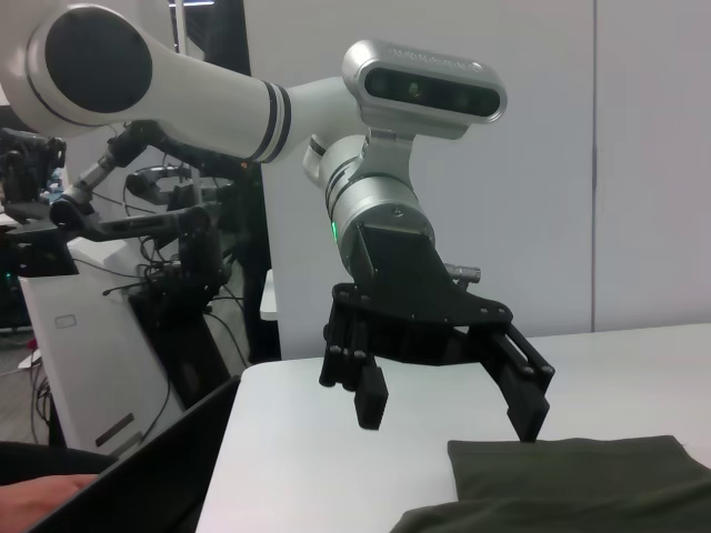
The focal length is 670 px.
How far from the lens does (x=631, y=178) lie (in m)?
0.82

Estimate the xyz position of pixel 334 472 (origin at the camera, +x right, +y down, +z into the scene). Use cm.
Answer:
(-2.3, 17.0, 56.6)

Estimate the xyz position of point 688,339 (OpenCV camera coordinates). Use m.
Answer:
(0.382, 0.082, 0.796)

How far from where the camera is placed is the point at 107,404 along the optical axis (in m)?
1.75

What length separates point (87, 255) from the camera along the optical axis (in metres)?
1.78

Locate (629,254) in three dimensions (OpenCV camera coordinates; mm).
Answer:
(333, -18, 845)

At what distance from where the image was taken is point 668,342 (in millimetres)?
788

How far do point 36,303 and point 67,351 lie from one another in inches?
5.52

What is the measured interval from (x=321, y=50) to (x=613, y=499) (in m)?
0.55

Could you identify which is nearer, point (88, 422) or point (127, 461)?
point (127, 461)

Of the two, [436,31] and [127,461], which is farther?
[436,31]

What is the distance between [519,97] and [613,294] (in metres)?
0.28

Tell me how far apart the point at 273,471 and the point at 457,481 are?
157 millimetres

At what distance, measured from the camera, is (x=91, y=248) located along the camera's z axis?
71.58 inches

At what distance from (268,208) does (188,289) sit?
100.5cm

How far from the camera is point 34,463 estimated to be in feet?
3.53

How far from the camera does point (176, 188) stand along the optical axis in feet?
6.17

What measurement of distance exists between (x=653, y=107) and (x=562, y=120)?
108 millimetres

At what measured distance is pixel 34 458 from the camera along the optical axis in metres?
1.09

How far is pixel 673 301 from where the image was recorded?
2.828 ft

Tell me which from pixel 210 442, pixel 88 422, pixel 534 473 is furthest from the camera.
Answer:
pixel 88 422

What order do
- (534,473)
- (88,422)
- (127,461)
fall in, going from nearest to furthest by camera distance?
(534,473) < (127,461) < (88,422)

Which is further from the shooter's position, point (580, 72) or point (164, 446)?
point (580, 72)
